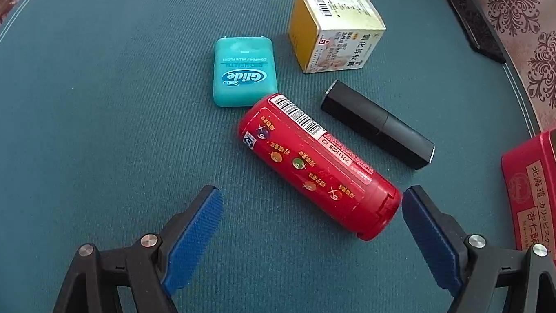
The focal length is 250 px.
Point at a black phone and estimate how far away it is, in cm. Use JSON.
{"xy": [478, 32], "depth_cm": 28.2}
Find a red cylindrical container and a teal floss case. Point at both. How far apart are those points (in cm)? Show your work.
Red cylindrical container: pixel (274, 128), depth: about 12.3 cm
Teal floss case: pixel (244, 65), depth: about 14.7 cm
Difference across the image: about 4.4 cm
Depth difference = 14.7 - 12.3 = 2.4 cm
Total distance = sqrt(difference across the image^2 + depth difference^2) = sqrt(4.4^2 + 2.4^2) = 5.0 cm
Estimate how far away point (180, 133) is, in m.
0.14
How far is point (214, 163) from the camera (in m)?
0.13
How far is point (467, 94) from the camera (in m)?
0.22
